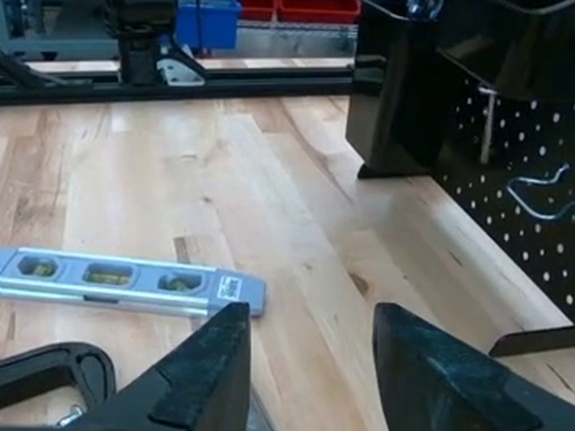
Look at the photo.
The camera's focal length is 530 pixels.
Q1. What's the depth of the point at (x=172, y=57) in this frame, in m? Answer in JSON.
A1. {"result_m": 0.724}

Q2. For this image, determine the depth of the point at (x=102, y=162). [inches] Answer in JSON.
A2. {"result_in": 21.6}

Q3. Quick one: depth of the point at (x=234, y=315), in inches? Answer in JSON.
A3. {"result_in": 3.7}

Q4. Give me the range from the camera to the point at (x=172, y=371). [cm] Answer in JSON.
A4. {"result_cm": 7.0}

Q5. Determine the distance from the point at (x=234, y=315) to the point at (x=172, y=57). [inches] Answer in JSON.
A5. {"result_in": 27.1}

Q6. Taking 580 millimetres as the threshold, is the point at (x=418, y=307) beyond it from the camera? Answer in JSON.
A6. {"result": false}

